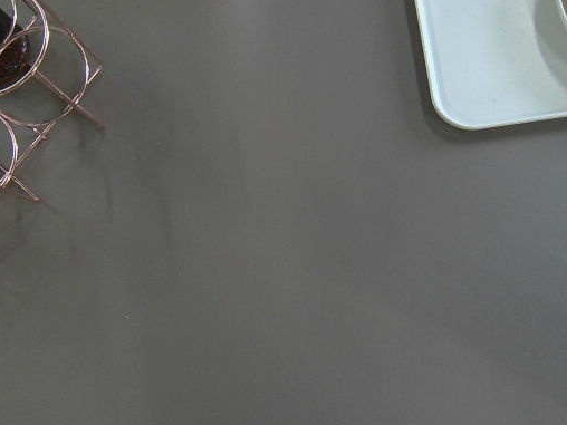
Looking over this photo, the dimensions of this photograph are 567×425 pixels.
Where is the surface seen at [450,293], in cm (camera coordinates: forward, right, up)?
(41.9, 13.7, -6.7)

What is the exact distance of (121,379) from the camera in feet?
1.423

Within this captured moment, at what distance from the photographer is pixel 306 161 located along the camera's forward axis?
45.5 centimetres

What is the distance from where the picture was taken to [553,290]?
16.19 inches

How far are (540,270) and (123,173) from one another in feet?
1.201

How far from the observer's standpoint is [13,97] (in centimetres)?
49.6

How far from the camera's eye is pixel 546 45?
45.1cm

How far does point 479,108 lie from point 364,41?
118 millimetres

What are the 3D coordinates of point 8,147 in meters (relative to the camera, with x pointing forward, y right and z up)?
(0.487, -0.252, 0.059)

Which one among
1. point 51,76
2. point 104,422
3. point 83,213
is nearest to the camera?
point 104,422

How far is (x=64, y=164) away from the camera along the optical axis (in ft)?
1.568

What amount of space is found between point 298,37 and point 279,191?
0.473ft

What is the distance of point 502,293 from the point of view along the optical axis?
41.5 centimetres

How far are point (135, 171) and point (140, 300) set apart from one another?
0.115 metres

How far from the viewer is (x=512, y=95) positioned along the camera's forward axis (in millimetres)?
444

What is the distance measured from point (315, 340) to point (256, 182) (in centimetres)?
14.5

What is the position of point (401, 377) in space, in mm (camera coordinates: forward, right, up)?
(410, 95, -133)

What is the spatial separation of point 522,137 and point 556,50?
84 mm

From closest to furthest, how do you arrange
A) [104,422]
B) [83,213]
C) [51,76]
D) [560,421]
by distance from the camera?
[560,421] < [104,422] < [83,213] < [51,76]

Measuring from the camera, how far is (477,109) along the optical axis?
1.459 ft

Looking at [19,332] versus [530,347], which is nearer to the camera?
[530,347]

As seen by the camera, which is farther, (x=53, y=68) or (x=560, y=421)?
(x=53, y=68)

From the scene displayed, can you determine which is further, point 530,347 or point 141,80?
point 141,80
